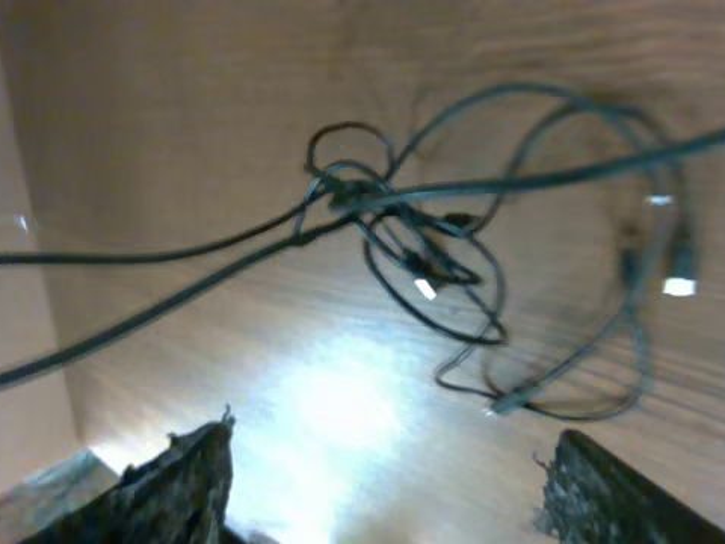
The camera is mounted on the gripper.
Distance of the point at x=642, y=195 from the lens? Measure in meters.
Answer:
0.225 meters
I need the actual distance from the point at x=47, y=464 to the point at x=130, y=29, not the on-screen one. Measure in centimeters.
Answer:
72.0 centimeters
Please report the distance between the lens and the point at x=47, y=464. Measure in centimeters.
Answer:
83.7 centimeters
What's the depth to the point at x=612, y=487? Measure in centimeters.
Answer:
6.8 centimeters
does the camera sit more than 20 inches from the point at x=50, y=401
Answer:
yes
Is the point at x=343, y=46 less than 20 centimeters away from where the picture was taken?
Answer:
no
